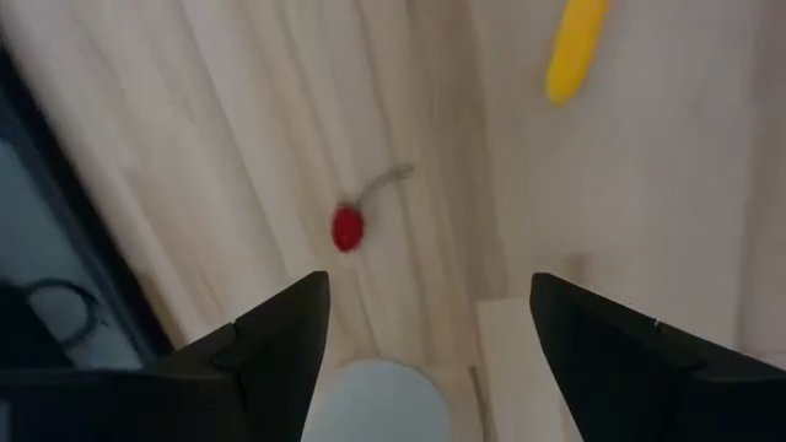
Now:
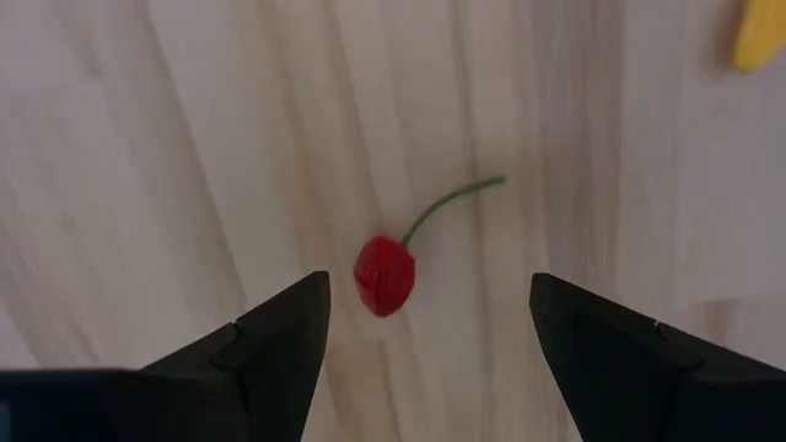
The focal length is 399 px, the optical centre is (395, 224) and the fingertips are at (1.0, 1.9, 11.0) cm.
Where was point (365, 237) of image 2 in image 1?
[338, 205]
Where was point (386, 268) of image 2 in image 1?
[345, 224]
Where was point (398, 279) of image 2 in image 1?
[356, 230]
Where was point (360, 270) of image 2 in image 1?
[333, 226]
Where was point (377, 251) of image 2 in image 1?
[340, 214]
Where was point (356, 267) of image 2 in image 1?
[331, 224]
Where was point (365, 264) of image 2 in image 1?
[335, 223]
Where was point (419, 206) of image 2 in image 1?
[364, 183]
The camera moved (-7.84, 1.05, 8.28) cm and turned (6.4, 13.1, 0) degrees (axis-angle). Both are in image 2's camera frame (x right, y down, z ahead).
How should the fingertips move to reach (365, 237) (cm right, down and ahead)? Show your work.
In image 1: (338, 205)
Lens distortion: small
Corrected for the turn = (338, 205) rotated by (-6.4, -13.1, 0) degrees = (240, 250)
Parallax in x = 240 - 365 = -125 px
Pixels from centre = 240 - 395 = -155 px
Depth = (focal length * move right - pixels from centre * move ahead) / parallax = (399 * (-7.84) - (-155) * 8.28) / (-125) = (-3128.16 - (-1283.4)) / (-125) = -1844.76 / (-125) = 14.8 cm
Right of the camera = (x - centre x) * depth / focal length = (365 - 395) * 14.8 / 399 = -1.1 cm
Down from the camera = (y - centre y) * depth / focal length = (237 - 224) * 14.8 / 399 = 0.5 cm
Offset = (right, down, depth) - fingertips = (-1.1, 0.5, 14.8) - (1.0, 1.9, 11.0) = (-2.1, -1.4, 3.8) cm
Would closing now pinch that exact spot? no
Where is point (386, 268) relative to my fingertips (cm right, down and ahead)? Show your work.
In image 1: (345, 224)
Lens distortion: small
Corrected for the turn = (345, 224) rotated by (-6.4, -13.1, 0) degrees = (247, 270)
Parallax in x = 247 - 386 = -139 px
Pixels from centre = 247 - 395 = -148 px
Depth = (focal length * move right - pixels from centre * move ahead) / parallax = (399 * (-7.84) - (-148) * 8.28) / (-139) = (-3128.16 - (-1225.44)) / (-139) = -1902.72 / (-139) = 13.7 cm
Right of the camera = (x - centre x) * depth / focal length = (386 - 395) * 13.7 / 399 = -0.3 cm
Down from the camera = (y - centre y) * depth / focal length = (268 - 224) * 13.7 / 399 = 1.5 cm
Offset = (right, down, depth) - fingertips = (-0.3, 1.5, 13.7) - (1.0, 1.9, 11.0) = (-1.3, -0.4, 2.7) cm
Would closing now pinch that exact spot? no
